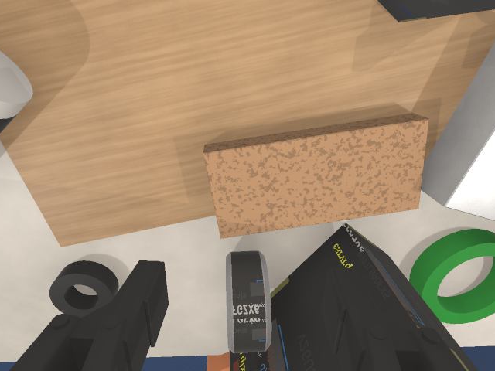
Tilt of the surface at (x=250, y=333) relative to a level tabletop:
9 deg
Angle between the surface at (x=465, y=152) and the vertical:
0 deg
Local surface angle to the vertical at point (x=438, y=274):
90 deg
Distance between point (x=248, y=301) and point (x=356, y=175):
13 cm
